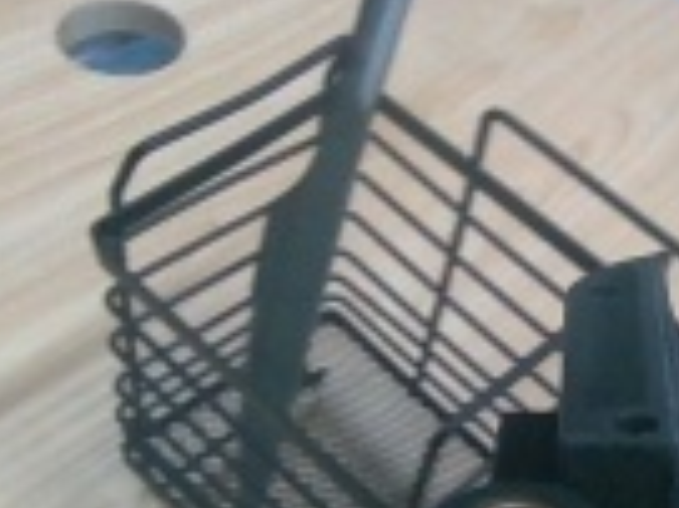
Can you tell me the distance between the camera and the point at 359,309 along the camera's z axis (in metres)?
0.403

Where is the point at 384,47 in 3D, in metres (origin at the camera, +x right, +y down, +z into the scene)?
(0.012, -0.051, 0.278)

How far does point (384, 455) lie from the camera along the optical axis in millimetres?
364

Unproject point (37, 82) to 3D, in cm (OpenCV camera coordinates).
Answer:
(-11.3, -6.6, 46.9)

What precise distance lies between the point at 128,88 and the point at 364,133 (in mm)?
210

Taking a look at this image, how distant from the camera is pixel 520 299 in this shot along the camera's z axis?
0.415m

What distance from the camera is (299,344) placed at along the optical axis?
0.980ft

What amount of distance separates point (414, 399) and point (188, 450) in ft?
0.248

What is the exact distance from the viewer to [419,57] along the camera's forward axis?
505 mm

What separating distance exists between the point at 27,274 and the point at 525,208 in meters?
0.204

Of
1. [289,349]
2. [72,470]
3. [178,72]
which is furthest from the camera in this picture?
[178,72]

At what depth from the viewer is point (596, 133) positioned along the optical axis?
483mm

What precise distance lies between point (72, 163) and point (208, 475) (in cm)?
15.7

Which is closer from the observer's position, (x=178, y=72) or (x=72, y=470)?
(x=72, y=470)

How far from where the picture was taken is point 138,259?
1.360 feet

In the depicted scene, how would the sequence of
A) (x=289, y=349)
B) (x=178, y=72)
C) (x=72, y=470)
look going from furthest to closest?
1. (x=178, y=72)
2. (x=72, y=470)
3. (x=289, y=349)

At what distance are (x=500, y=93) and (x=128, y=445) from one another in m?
0.246

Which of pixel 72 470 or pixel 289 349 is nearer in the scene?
pixel 289 349

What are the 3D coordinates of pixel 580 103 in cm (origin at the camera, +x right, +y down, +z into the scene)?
(11.1, -7.0, 49.6)

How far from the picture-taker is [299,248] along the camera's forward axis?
29.0cm

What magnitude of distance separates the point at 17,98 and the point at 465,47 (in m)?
0.188

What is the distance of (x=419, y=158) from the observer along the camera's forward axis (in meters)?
0.461
